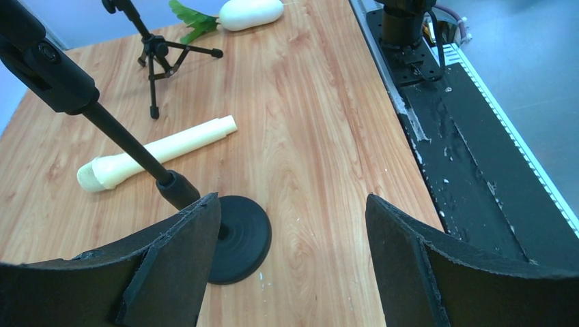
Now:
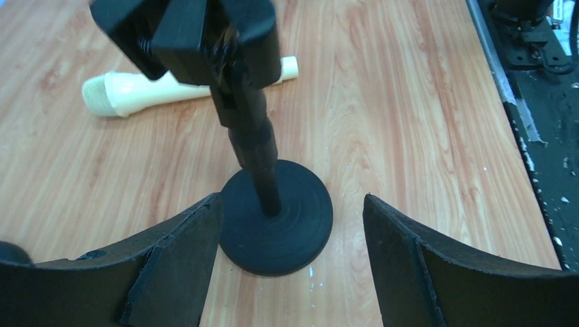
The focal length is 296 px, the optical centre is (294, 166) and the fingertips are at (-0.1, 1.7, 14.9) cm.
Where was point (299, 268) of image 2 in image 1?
[248, 274]
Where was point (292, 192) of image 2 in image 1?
[236, 219]
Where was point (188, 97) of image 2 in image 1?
[158, 163]
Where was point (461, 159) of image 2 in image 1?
[367, 166]
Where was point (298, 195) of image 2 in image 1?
[241, 220]
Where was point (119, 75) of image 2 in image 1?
[103, 159]
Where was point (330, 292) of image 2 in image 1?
[276, 288]
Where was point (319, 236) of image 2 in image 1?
[259, 247]
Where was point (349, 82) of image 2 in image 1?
[278, 124]
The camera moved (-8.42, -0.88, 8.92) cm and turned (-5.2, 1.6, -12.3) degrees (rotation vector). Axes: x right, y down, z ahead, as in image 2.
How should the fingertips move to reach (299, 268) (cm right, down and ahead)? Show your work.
Same point in image 1: (248, 274)
Lens distortion: small
Corrected for the turn = (248, 274) rotated by (5.2, -1.6, 12.3) degrees = (222, 232)
Shift in x = 222 − 299 = -77 px
Pixels from centre = 222 − 294 = -72 px
Depth = (focal length × move right − pixels from centre × move ahead) / shift = (296 × (-8.42) − (-72) × 8.92) / (-77) = (-2492.32 − (-642.24)) / (-77) = -1850.08 / (-77) = 24.0 cm
Right of the camera = (x − centre x) × depth / focal length = (299 − 294) × 24.0 / 296 = 0.4 cm
Down from the camera = (y − centre y) × depth / focal length = (268 − 166) × 24.0 / 296 = 8.3 cm
From the fingertips = (right, down, depth) − fingertips = (0.4, 8.3, 24.0) − (-0.1, 1.7, 14.9) = (0.5, 6.6, 9.1) cm
Is that point where the fingertips would close? no
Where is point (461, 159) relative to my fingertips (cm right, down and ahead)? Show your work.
Same point in image 1: (367, 166)
Lens distortion: small
Corrected for the turn = (367, 166) rotated by (5.2, -1.6, 12.3) degrees = (360, 154)
Shift in x = 360 − 461 = -101 px
Pixels from centre = 360 − 294 = 66 px
Depth = (focal length × move right − pixels from centre × move ahead) / shift = (296 × (-8.42) − 66 × 8.92) / (-101) = (-2492.32 − 588.72) / (-101) = -3081.04 / (-101) = 30.5 cm
Right of the camera ≈ 17.4 cm
Down from the camera ≈ -0.7 cm
From the fingertips = (right, down, depth) − fingertips = (17.4, -0.7, 30.5) − (-0.1, 1.7, 14.9) = (17.5, -2.4, 15.6) cm
Is that point where the fingertips would close? no
